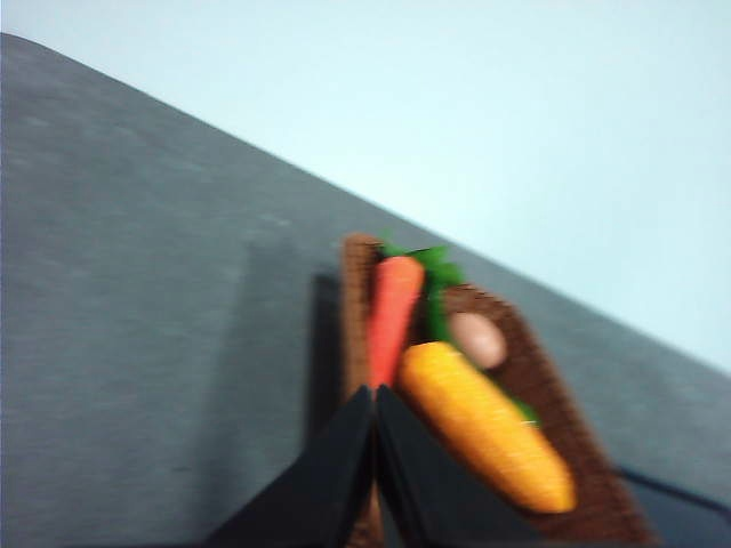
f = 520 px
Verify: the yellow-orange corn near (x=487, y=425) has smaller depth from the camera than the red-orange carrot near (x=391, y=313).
Yes.
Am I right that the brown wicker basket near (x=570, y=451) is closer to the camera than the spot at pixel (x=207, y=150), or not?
Yes.
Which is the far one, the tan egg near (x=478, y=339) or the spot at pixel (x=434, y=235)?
The spot at pixel (x=434, y=235).
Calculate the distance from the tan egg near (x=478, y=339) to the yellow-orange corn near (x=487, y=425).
12.5 cm.
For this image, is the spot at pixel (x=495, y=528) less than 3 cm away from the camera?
No.
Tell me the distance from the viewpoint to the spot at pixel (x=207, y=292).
38.4 cm.
